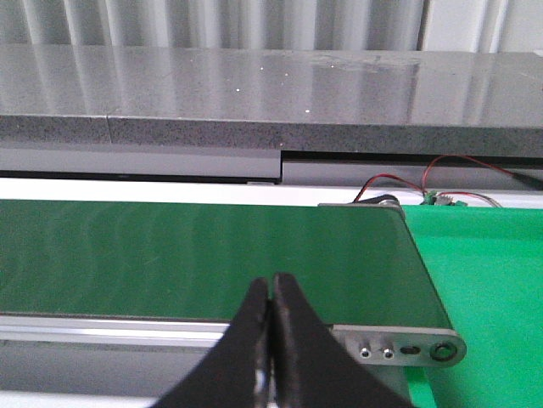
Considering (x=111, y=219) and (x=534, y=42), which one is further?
(x=534, y=42)

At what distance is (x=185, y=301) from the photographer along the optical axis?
0.276 meters

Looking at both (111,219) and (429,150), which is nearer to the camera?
(111,219)

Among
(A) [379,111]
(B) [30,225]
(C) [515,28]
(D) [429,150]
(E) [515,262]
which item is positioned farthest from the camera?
(C) [515,28]

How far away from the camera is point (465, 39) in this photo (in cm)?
97.1

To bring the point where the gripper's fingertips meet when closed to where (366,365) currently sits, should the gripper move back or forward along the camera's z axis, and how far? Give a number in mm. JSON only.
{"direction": "forward", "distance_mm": 147}

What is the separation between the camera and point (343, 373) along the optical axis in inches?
2.71

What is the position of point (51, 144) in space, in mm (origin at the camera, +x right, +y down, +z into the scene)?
(-293, -67, 567)

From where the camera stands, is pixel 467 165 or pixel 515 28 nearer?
pixel 467 165

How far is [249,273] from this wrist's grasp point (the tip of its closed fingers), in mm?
189

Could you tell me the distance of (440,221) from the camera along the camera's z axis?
0.455 m

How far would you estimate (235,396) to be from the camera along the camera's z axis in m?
0.063

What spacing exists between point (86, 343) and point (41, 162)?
404 mm

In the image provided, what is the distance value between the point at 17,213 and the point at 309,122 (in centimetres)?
33.0

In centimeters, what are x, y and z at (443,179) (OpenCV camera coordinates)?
(23.5, -1.9, 56.6)

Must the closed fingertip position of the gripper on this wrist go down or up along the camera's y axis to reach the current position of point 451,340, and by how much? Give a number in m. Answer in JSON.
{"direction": "down", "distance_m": 0.055}

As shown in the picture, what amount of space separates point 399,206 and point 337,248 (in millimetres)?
92

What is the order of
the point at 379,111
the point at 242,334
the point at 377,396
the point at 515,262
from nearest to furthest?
the point at 377,396
the point at 242,334
the point at 515,262
the point at 379,111

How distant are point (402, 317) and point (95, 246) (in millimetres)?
232

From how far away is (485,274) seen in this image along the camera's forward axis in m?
0.405

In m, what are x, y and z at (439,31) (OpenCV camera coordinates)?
(0.389, -0.370, 0.964)

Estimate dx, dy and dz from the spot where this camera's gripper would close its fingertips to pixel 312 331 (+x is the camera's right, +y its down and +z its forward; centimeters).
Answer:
(0.6, -0.5, -3.4)

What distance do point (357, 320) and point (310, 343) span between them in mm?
196

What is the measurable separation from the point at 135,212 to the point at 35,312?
0.128 metres

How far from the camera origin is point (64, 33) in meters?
1.028

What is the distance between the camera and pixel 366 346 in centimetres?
25.5

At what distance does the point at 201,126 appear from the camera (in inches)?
20.99
